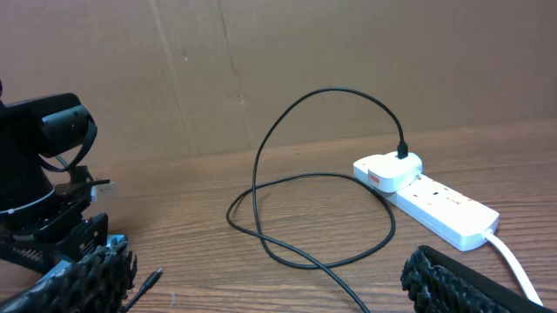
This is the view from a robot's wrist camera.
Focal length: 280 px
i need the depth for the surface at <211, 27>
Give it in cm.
Estimated at 57.0 cm.

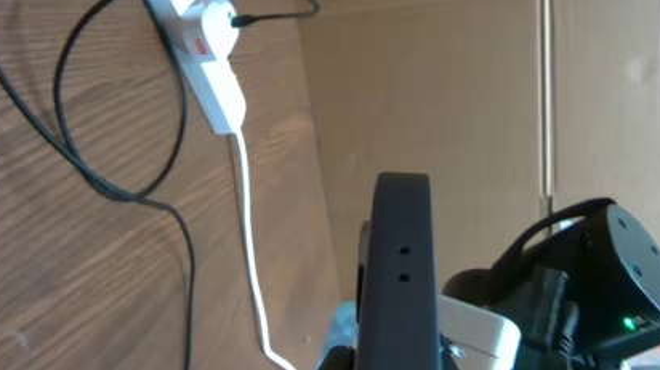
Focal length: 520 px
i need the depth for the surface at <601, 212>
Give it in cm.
Estimated at 23.6 cm.

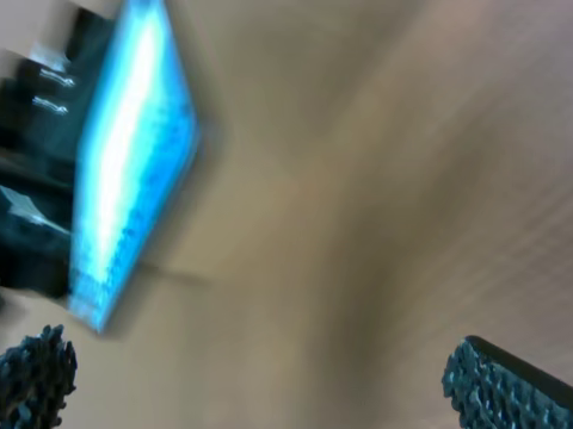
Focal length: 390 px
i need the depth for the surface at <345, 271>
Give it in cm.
Estimated at 40.3 cm.

